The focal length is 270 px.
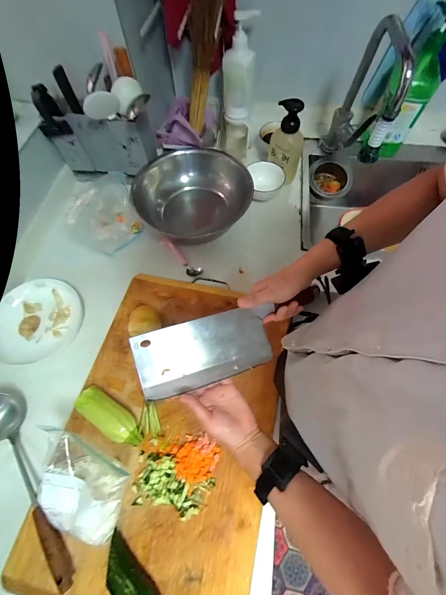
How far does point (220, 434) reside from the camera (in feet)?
1.183

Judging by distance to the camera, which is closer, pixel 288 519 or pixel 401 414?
pixel 401 414

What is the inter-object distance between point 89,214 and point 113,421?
445 mm

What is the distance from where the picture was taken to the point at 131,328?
51.2 cm

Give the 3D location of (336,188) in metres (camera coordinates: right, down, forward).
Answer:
(0.363, -0.347, 0.847)

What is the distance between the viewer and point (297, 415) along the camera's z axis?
1.216 ft

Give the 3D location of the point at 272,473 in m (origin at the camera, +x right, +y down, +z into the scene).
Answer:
(0.062, 0.218, 0.330)

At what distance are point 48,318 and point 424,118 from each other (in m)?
1.190

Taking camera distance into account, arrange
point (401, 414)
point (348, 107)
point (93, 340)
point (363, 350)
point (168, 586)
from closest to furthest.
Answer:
point (401, 414) < point (363, 350) < point (168, 586) < point (93, 340) < point (348, 107)

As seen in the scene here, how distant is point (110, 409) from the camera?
447 millimetres

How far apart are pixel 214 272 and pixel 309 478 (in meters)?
0.445

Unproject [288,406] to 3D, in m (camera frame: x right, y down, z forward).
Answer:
(0.097, 0.160, 0.391)

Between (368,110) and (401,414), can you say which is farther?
(368,110)

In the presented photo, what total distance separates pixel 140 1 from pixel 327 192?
2.258ft

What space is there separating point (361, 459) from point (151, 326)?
38.6 cm

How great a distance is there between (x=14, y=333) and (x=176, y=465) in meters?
0.444

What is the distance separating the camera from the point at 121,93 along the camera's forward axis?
53.7 centimetres

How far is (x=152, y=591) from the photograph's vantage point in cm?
37.6

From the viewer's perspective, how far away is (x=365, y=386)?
10.06 inches

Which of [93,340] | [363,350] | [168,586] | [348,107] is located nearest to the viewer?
[363,350]

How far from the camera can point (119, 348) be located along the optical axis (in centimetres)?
54.3

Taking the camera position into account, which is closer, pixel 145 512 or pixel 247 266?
pixel 145 512

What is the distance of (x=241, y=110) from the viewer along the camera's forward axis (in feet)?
2.131
